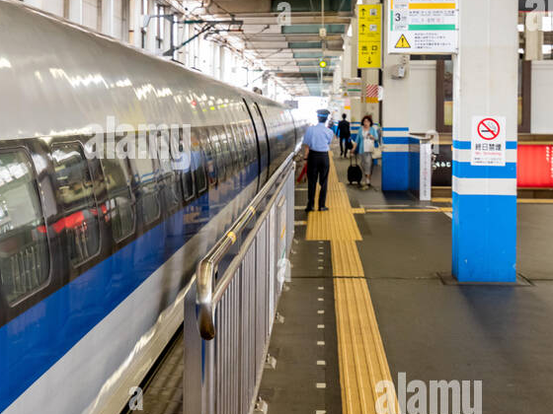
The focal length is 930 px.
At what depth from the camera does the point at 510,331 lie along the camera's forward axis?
7.39 m

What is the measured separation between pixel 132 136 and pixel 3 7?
6.35ft

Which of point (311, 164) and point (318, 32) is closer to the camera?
point (311, 164)

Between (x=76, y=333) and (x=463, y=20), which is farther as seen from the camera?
(x=463, y=20)

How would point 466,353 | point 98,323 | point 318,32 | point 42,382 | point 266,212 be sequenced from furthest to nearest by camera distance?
point 318,32 → point 466,353 → point 266,212 → point 98,323 → point 42,382

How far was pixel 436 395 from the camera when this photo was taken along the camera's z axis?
569 cm

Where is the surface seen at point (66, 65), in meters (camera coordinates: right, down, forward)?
(-1.03, -0.70, 4.47)

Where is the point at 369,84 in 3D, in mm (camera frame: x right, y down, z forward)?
(2550, -3441, 26601)

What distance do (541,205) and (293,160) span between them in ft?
25.5

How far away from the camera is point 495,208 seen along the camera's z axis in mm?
9304

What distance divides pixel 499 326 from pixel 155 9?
25755mm

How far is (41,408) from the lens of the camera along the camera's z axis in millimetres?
3595

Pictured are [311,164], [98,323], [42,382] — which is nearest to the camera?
[42,382]

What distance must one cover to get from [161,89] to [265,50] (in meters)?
46.4

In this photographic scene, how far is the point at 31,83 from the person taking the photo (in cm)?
379

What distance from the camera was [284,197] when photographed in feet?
27.5

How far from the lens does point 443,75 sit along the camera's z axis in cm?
2008

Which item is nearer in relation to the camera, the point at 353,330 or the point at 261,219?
the point at 261,219

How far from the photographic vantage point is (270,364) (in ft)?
20.7

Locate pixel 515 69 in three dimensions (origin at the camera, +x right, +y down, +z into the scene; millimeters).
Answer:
(2216, -1299, 9152)

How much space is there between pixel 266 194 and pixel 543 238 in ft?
23.9

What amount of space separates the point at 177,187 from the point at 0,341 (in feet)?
13.5

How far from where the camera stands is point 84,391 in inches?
171
